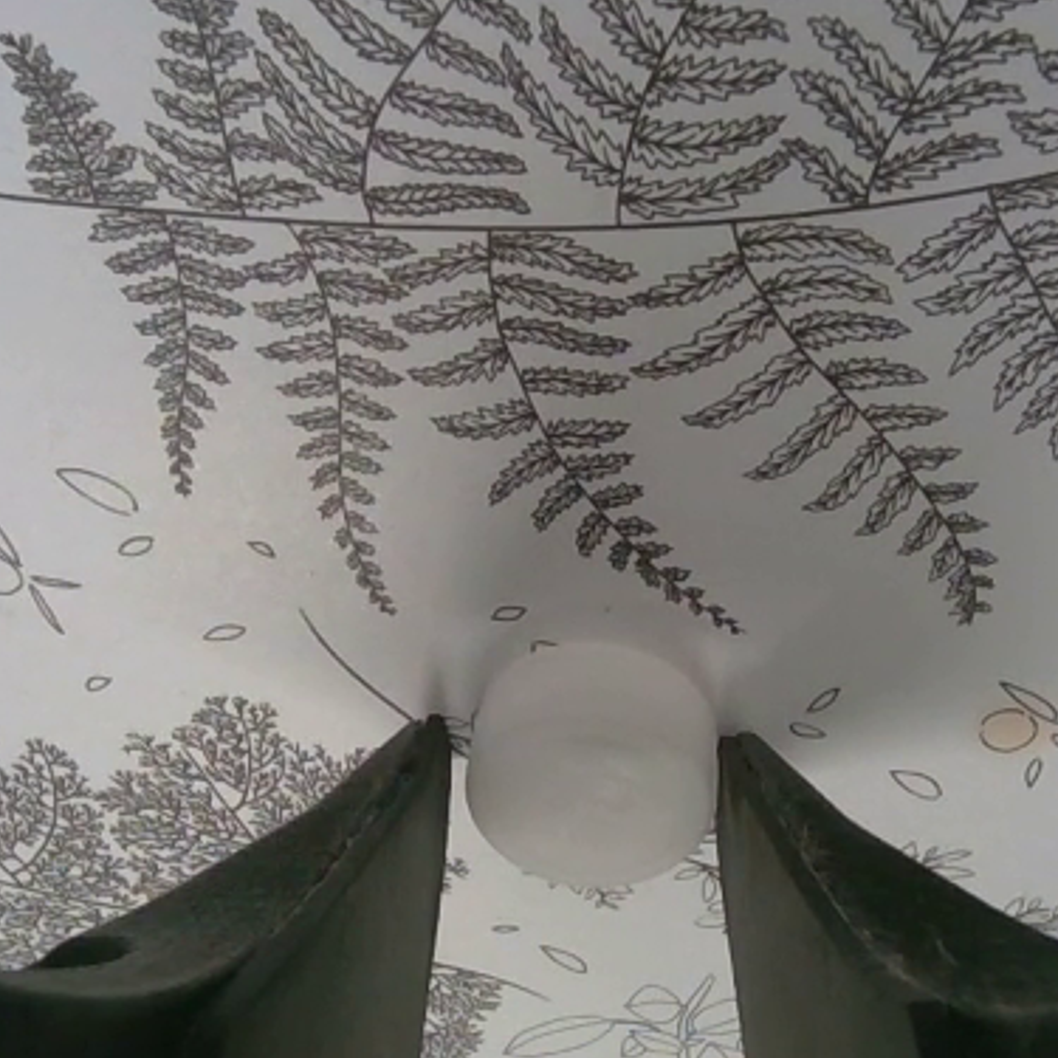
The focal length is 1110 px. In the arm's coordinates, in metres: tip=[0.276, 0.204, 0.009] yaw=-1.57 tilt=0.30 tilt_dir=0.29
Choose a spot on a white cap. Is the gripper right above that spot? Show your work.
White cap: at (588, 782)
Spot straight below the gripper: (579, 750)
Gap right in the image ≈ 0.002 m
Gap up in the image ≈ 0.003 m
Image right, in the arm's axes = (cos(yaw), sin(yaw)) = (cos(-1.57), sin(-1.57)) = (0.001, -1.000)
Image up, in the arm's axes = (-sin(yaw), cos(yaw)) = (1.000, 0.001)
Move = gap right × image right + gap up × image up = 0.002 × (0.001, -1.000) + 0.003 × (1.000, 0.001) = (0.003, -0.002) m
Goal = tip + move = (0.276, 0.204) + (0.003, -0.002) = (0.279, 0.202) m
Distance to move = √(0.003² + (-0.002)²) = 0.004 m
Lined up (within 0.02 m)? 0.004 < 0.02, so yes
